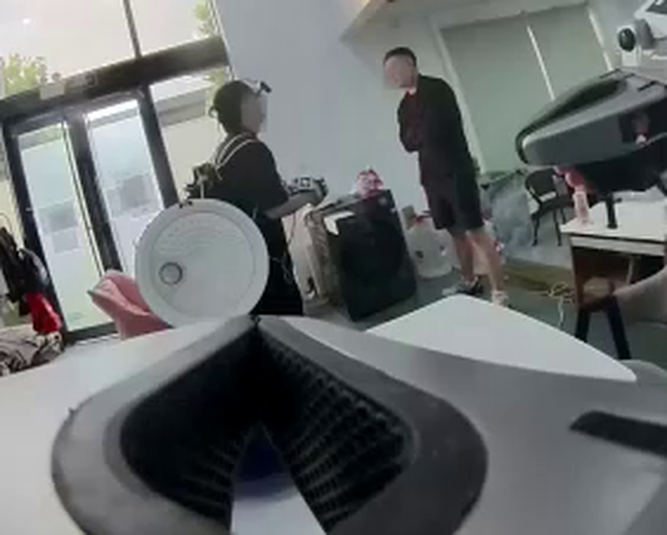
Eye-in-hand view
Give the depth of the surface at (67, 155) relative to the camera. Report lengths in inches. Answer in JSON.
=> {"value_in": 109.7}
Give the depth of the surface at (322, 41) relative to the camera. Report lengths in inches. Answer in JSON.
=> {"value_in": 121.0}
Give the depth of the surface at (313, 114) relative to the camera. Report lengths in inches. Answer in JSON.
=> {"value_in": 126.7}
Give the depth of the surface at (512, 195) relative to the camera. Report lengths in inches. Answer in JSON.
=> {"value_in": 138.0}
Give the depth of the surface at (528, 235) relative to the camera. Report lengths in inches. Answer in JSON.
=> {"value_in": 144.2}
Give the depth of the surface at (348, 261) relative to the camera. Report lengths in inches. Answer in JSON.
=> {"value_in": 105.1}
